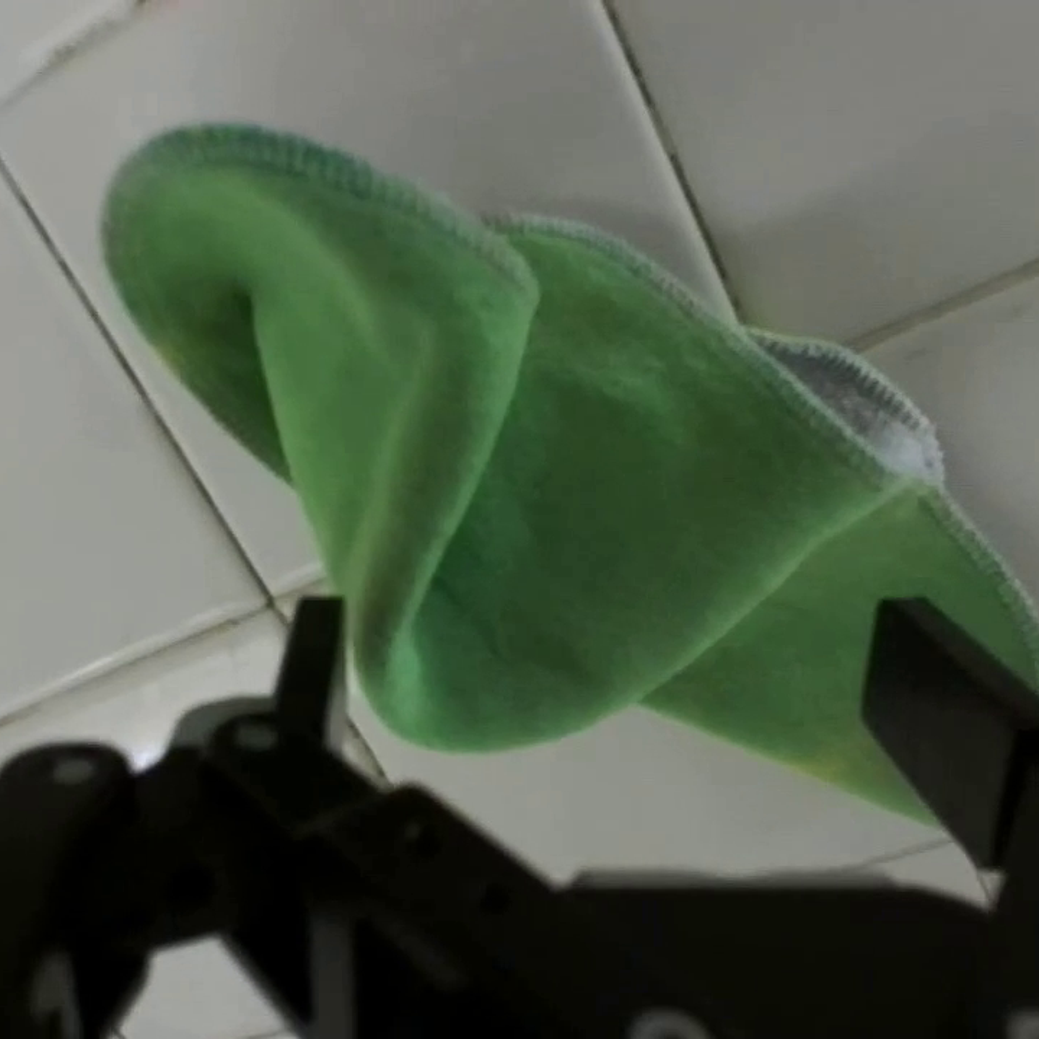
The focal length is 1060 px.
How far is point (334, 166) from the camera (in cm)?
12.6
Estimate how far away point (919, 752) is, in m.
0.146
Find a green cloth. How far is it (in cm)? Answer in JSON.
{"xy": [625, 502], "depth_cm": 17.3}
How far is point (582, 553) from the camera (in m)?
0.175
